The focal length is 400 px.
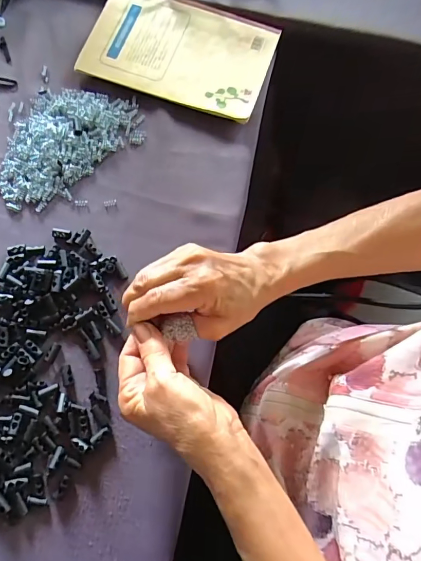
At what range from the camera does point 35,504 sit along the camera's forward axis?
307 mm

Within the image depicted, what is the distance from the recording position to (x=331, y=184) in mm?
1076

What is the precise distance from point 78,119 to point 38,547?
402 mm

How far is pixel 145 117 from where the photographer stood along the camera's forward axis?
0.442 metres

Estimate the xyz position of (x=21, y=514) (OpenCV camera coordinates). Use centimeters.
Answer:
(-15.4, 18.5, 30.3)

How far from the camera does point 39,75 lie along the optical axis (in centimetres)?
43.8

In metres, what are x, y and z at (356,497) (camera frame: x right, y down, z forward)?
(0.090, 0.144, 0.300)

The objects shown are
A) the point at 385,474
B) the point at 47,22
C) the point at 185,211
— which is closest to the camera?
the point at 385,474

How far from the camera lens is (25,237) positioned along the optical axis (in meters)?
0.375

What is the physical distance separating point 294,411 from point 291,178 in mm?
788

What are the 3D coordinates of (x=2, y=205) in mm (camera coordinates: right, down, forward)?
(-219, -78, 381)

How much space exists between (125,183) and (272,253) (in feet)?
0.564

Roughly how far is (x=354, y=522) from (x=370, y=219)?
0.234m

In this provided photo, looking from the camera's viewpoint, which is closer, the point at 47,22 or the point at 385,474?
the point at 385,474

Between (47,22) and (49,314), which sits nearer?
(49,314)

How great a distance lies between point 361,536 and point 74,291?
0.915 ft

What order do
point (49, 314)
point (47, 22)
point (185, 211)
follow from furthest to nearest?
point (47, 22) → point (185, 211) → point (49, 314)

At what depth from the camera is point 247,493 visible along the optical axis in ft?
0.865

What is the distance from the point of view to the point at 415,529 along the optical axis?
0.833 feet

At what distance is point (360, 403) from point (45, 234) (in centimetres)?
30.7

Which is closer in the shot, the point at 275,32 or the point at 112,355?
the point at 112,355

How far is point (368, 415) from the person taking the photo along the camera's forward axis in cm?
31.9

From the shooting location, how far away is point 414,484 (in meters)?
0.270
